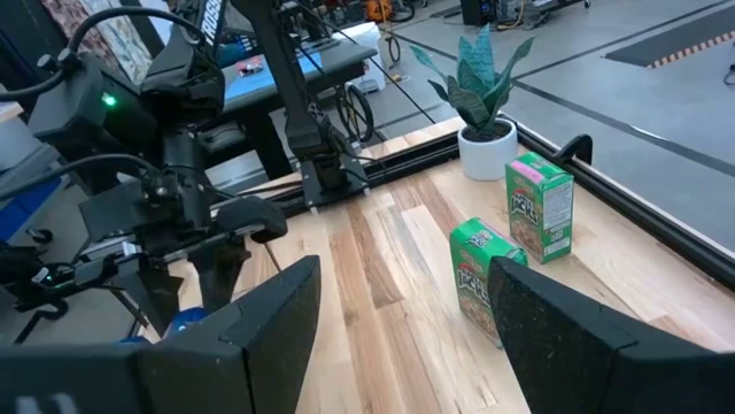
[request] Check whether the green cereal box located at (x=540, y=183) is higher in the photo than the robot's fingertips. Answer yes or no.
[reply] Yes.
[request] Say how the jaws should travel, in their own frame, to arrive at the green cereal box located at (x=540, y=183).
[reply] Right: 7.0 inches, then down: 2.5 inches, then forward: 12.0 inches.
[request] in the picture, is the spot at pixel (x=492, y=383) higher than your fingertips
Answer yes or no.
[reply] No.
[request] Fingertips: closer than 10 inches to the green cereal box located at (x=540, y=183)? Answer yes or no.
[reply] No.
